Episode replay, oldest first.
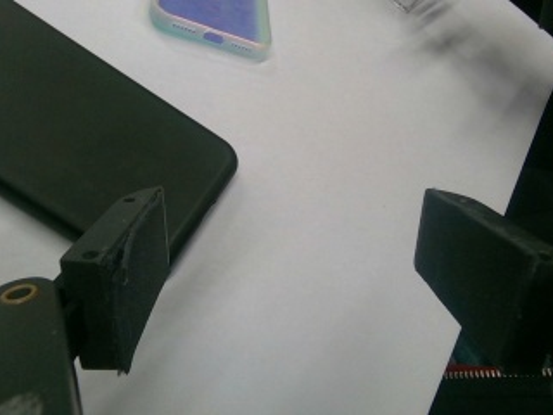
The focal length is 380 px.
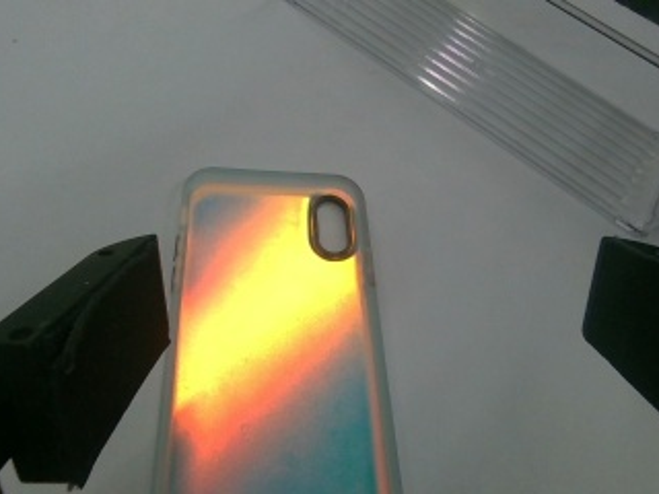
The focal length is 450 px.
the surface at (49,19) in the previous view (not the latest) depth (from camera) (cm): 18.0
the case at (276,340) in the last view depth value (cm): 16.3
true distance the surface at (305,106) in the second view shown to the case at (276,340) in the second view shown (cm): 12.2
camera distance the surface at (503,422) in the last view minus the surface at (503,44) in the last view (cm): -12.1
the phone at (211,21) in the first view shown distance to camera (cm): 23.2
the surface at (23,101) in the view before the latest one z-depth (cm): 14.3
